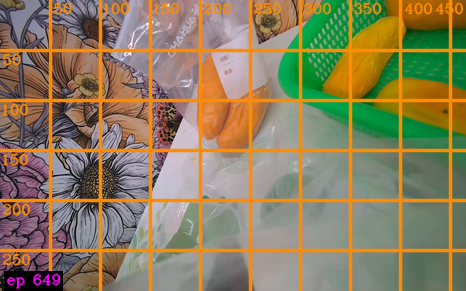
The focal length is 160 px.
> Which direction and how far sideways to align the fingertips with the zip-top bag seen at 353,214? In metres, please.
0.141 m to the right
